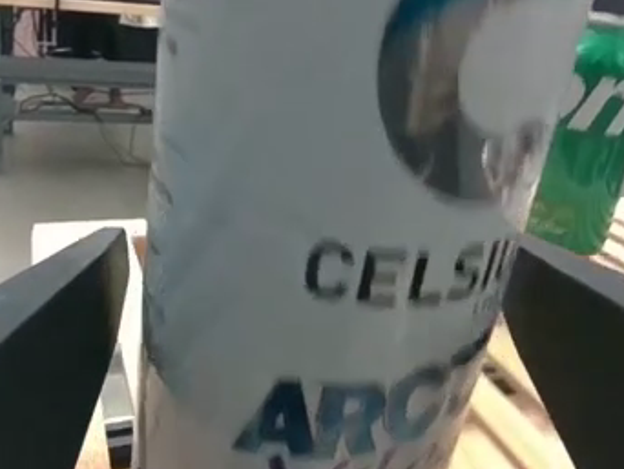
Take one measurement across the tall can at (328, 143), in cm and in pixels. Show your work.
Actual size: about 5.3 cm
Opposite edges: (155, 133), (543, 156)
Apparent size = sqrt((543 - 155)^2 + (156 - 133)^2) = 389 px
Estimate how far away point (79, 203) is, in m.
2.59
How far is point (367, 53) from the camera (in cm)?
6.5
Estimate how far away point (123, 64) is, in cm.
274.1
